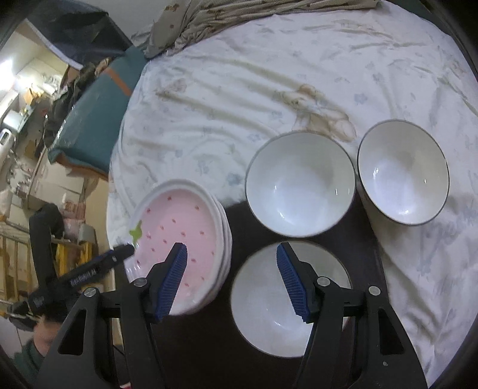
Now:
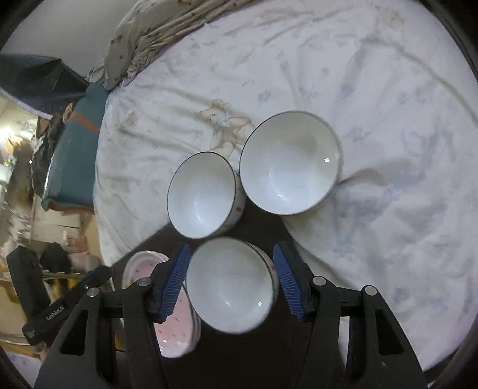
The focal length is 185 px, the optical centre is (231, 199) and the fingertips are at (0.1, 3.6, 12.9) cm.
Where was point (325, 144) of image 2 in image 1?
[426, 165]
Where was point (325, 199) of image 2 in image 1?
[433, 218]
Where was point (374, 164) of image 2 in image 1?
[454, 194]
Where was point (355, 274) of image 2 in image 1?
[430, 294]
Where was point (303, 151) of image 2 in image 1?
[403, 165]
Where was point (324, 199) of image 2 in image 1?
[433, 218]
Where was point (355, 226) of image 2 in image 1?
[435, 247]
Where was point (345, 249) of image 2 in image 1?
[425, 269]
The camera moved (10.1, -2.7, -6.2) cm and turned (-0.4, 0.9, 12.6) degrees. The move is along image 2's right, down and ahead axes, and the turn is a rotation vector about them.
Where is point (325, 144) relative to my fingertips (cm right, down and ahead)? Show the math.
Same point in image 1: (426, 165)
Lens distortion: too large to triangulate
Depth ≈ 18.4 cm
Right of the camera ≈ 10.6 cm
Down from the camera ≈ -6.2 cm
Offset = (right, down, depth) - fingertips = (10.6, -6.2, 18.4) - (0.1, 3.6, 12.9) = (10.5, -9.8, 5.5) cm
Is that point where the fingertips would close? no
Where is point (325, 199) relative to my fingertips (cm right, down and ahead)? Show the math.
Same point in image 1: (433, 218)
Lens distortion: too large to triangulate
Depth ≈ 14.7 cm
Right of the camera ≈ 8.2 cm
Down from the camera ≈ 0.0 cm
Offset = (right, down, depth) - fingertips = (8.2, 0.0, 14.7) - (0.1, 3.6, 12.9) = (8.1, -3.6, 1.8) cm
Is that point where the fingertips would close? no
